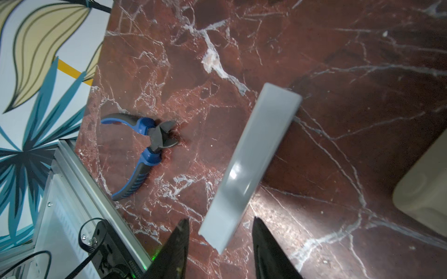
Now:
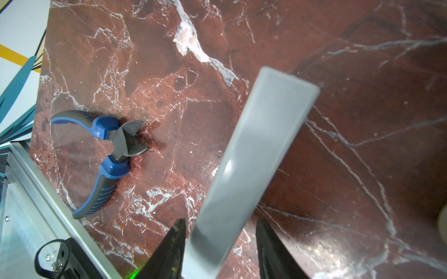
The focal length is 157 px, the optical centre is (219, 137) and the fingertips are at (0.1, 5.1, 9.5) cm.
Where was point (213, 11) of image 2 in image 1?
[232, 42]
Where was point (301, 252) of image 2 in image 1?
[296, 223]
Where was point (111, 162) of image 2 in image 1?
[149, 152]
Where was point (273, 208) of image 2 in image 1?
[275, 188]
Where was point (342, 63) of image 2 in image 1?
[324, 80]
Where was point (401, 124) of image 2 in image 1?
[366, 123]
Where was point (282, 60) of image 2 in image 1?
[282, 77]
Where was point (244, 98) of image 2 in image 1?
[253, 105]
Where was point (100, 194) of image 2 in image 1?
[137, 178]
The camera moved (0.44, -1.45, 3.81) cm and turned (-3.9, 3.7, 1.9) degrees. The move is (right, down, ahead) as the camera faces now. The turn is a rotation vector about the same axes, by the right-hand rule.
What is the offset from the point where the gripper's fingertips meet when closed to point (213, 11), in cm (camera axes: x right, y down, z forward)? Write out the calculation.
In image 1: (232, 42)
Lens distortion: small
Corrected for the turn = (232, 42) rotated by (3.9, -3.7, -1.9) degrees = (219, 27)
Shift in y = 27 − 11 = 16 px
Pixels from centre = 27 − 137 = -110 px
Depth = (focal length × move down − pixels from centre × move ahead) / shift = (157 × (-1.45) − (-110) × 3.81) / 16 = (-227.65 − (-419.1)) / 16 = 191.45 / 16 = 12.0 cm
Right of the camera ≈ -0.5 cm
Down from the camera ≈ -9.1 cm
From the fingertips = (right, down, depth) − fingertips = (-0.5, -9.1, 12.0) − (0.1, 5.1, 9.5) = (-0.6, -14.2, 2.5) cm
Between the fingers? no
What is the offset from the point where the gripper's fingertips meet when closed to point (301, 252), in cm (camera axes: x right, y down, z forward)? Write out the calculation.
In image 1: (296, 223)
Lens distortion: small
Corrected for the turn = (296, 223) rotated by (3.9, -3.7, -1.9) degrees = (284, 205)
Shift in y = 205 − 252 = -47 px
Pixels from centre = 205 − 137 = 68 px
Depth = (focal length × move down − pixels from centre × move ahead) / shift = (157 × (-1.45) − 68 × 3.81) / (-47) = (-227.65 − 259.08) / (-47) = -486.73 / (-47) = 10.4 cm
Right of the camera ≈ 5.4 cm
Down from the camera ≈ 7.1 cm
From the fingertips = (right, down, depth) − fingertips = (5.4, 7.1, 10.4) − (0.1, 5.1, 9.5) = (5.3, 2.0, 0.9) cm
Between the fingers? no
